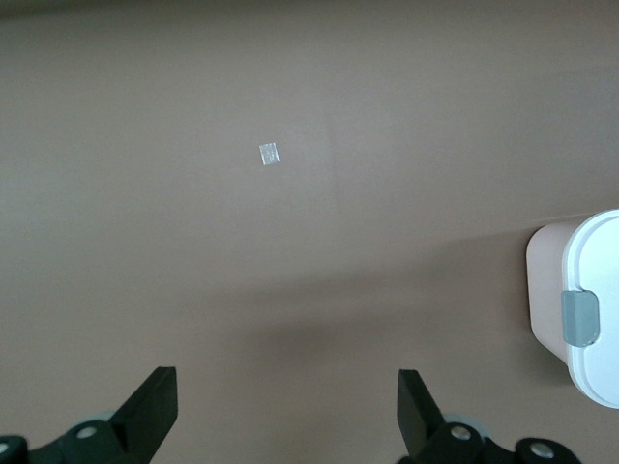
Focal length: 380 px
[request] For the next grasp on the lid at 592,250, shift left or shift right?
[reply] right
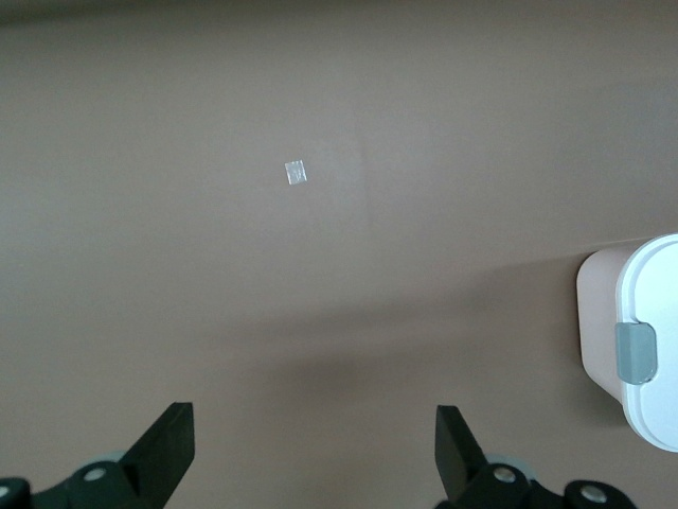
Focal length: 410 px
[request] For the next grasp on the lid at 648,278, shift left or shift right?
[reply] right
